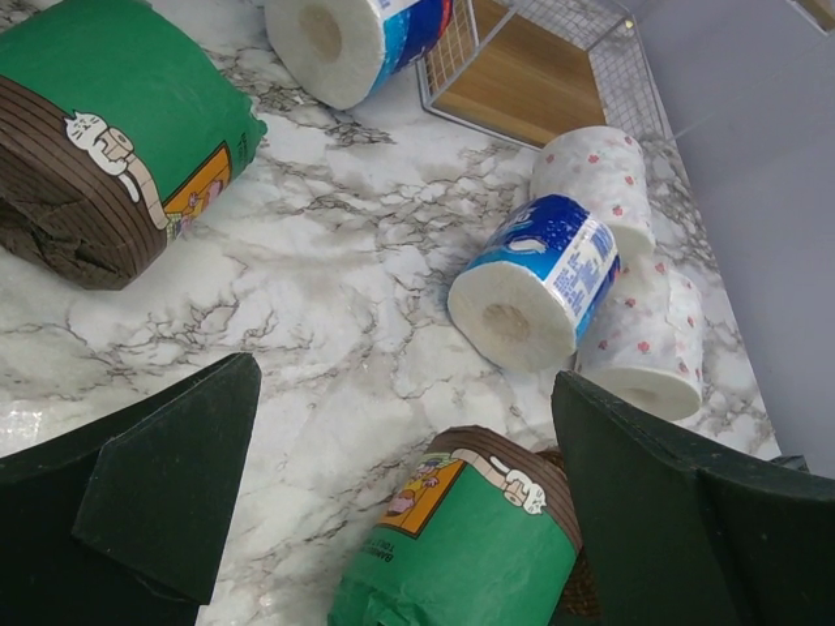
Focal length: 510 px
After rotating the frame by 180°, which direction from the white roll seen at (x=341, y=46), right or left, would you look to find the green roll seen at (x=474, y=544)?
left

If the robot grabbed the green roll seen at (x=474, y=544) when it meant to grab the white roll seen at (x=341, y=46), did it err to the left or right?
right

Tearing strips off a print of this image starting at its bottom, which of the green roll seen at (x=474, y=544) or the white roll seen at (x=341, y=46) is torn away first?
the green roll

